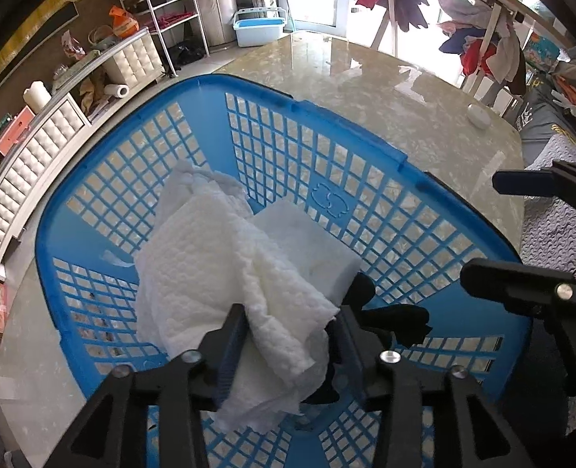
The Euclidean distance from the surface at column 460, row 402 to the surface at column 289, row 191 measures 7 inches.
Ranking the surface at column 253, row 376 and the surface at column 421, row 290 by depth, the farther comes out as the surface at column 421, row 290.
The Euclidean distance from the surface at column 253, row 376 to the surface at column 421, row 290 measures 5 inches.
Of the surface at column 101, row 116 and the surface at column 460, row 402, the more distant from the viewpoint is the surface at column 101, row 116.
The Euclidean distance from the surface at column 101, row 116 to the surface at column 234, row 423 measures 61 inches.
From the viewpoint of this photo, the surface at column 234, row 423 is 3 inches away.
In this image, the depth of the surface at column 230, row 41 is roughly 50 inches.
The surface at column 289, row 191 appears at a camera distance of 7 inches.
